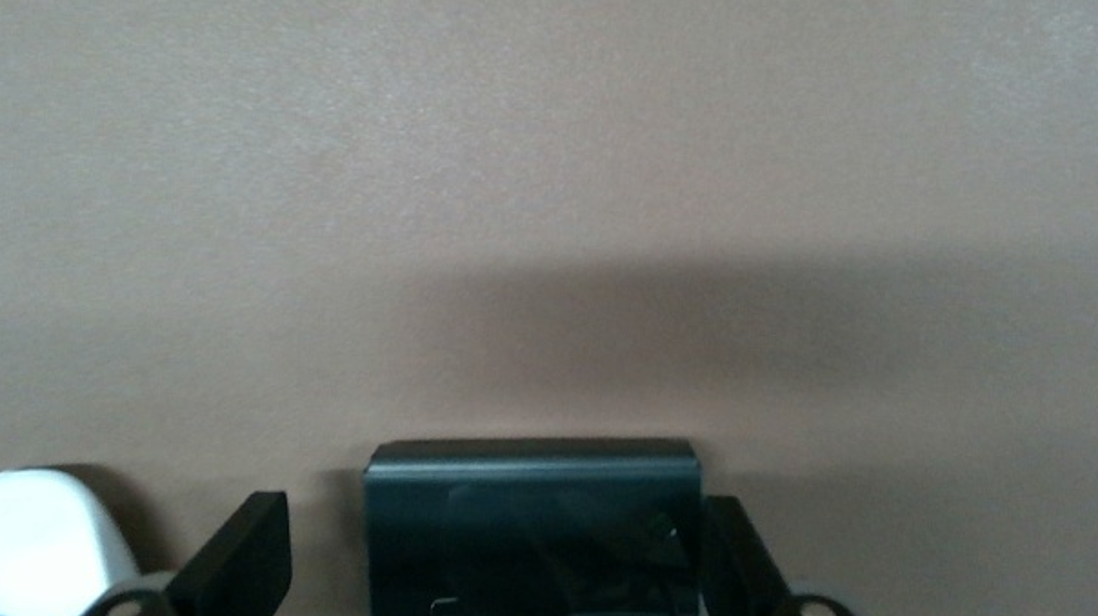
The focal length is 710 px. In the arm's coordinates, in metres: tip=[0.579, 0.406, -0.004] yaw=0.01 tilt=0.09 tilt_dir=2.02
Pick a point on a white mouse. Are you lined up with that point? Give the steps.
White mouse: pixel (44, 549)
Spot straight below the gripper: (501, 513)
Error right in the picture ~ -0.097 m
Error up in the picture ~ -0.001 m
Picture right, in the arm's axes = (cos(yaw), sin(yaw)) = (cos(0.01), sin(0.01)) = (1.000, 0.010)
Picture up, in the arm's axes = (-sin(yaw), cos(yaw)) = (-0.010, 1.000)
Move = error right * picture right + error up * picture up = -0.097 * (1.000, 0.010) + (-0.001) * (-0.010, 1.000) = (-0.097, -0.002) m
New position = tip + move = (0.579, 0.406) + (-0.097, -0.002) = (0.482, 0.404) m
Distance to move = sqrt((-0.097)**2 + (-0.002)**2) = 0.097 m
Lined up (within 0.02 m)? 0.097 >= 0.02, so no
